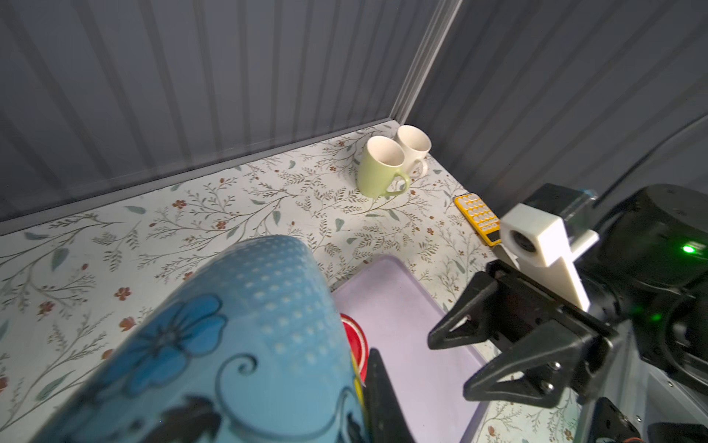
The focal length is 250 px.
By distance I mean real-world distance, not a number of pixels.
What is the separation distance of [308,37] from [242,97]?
0.504 ft

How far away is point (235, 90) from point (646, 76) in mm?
691

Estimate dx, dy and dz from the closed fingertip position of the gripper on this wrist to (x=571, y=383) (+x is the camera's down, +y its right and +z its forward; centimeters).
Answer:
(6.0, 16.1, 8.8)

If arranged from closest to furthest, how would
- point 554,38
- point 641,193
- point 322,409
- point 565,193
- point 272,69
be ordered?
1. point 322,409
2. point 565,193
3. point 641,193
4. point 272,69
5. point 554,38

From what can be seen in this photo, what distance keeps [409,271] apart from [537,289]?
265 mm

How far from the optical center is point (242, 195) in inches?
18.12

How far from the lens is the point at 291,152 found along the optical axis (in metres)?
0.56

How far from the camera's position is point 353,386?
2.74 inches

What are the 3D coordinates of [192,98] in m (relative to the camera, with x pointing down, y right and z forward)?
(-0.182, -0.256, 0.391)

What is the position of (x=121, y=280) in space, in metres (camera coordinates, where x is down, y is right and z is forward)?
(0.073, -0.313, 0.333)

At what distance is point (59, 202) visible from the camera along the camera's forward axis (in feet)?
1.24

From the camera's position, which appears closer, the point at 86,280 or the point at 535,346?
the point at 535,346

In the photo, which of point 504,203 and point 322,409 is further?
point 504,203

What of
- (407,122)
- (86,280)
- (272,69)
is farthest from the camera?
(407,122)

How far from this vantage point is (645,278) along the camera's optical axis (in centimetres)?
19.1

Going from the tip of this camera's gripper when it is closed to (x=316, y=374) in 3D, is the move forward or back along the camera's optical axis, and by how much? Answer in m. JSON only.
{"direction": "back", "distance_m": 0.031}

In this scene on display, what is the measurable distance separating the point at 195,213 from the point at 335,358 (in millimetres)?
433

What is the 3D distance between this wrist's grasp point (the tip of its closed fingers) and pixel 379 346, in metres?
0.32

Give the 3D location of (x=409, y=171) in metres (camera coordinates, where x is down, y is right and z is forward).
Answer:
(-0.106, 0.126, 0.565)

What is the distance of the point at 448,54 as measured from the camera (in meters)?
0.63

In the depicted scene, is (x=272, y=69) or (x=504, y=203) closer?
(x=272, y=69)

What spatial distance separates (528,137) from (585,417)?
20.10 inches

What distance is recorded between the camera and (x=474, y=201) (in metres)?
0.64

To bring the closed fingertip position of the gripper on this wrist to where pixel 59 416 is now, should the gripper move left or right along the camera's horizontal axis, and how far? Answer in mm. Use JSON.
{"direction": "left", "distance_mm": 56}

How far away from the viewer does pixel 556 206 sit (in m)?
0.16

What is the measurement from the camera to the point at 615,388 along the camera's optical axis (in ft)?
1.52

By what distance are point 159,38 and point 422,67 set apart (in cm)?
59.4
